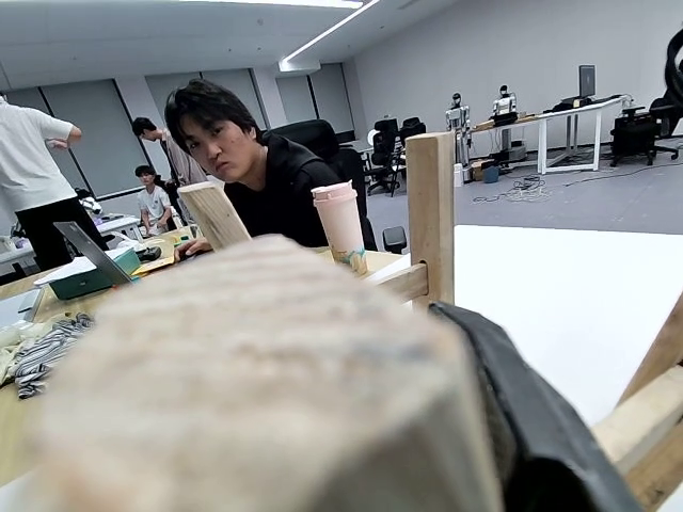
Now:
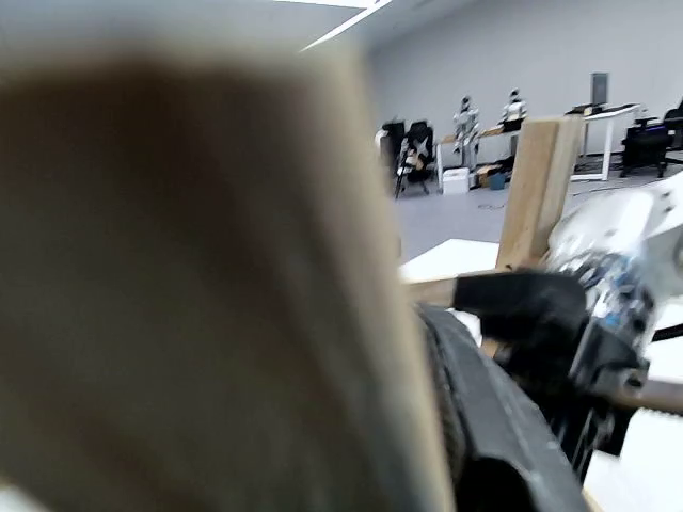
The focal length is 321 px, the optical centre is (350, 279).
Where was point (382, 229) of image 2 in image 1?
moved
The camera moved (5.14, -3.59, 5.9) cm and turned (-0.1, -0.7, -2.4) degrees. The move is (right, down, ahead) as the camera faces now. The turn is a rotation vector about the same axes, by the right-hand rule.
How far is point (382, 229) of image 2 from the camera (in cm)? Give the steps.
Match in image 1: it moved, so can't triangulate
Estimated depth ≈ 5.5 cm
